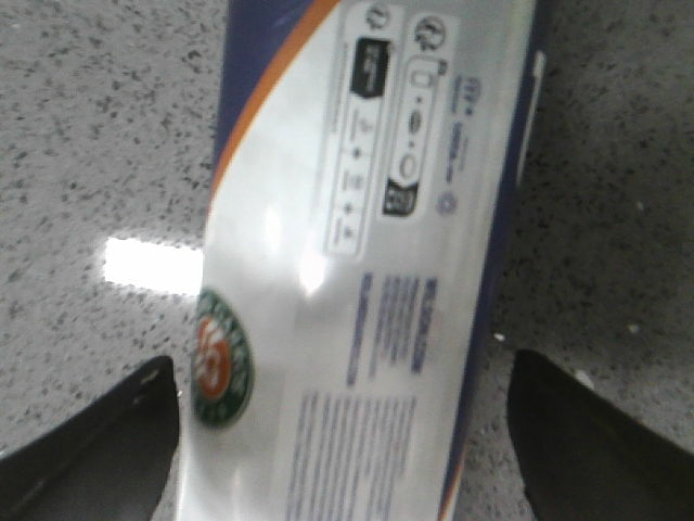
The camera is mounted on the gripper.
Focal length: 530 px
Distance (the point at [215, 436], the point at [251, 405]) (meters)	0.012
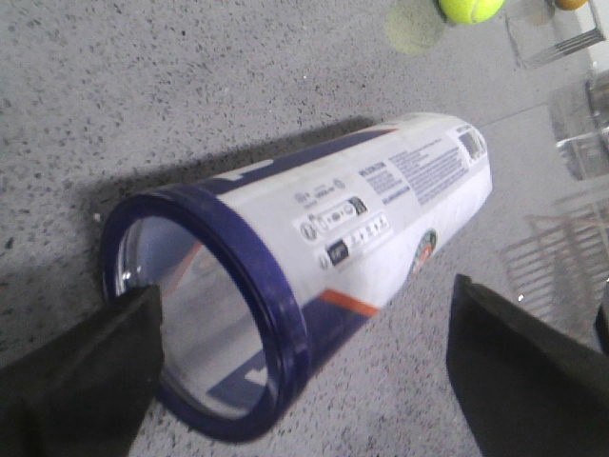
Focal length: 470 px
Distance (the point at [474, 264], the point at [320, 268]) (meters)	0.290
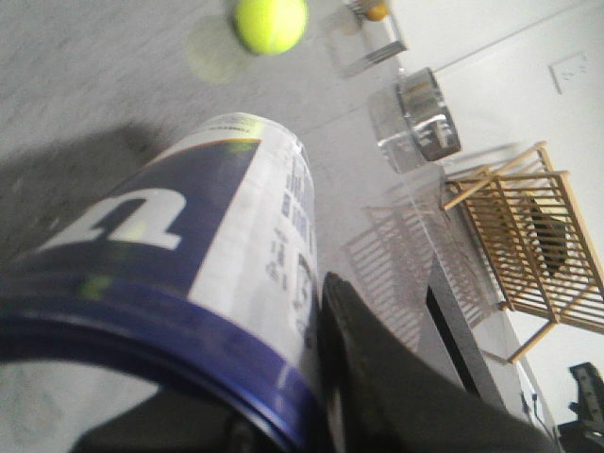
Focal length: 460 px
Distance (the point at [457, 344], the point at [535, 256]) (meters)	0.445
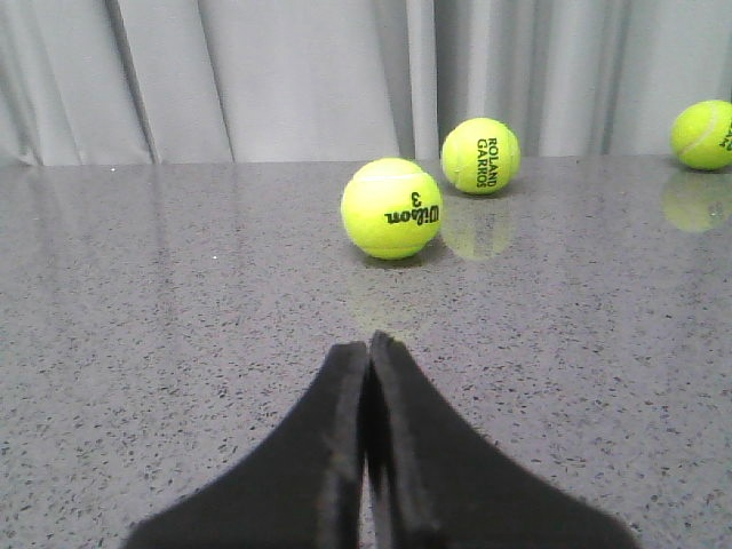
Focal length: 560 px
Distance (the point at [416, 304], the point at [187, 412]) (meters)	0.140
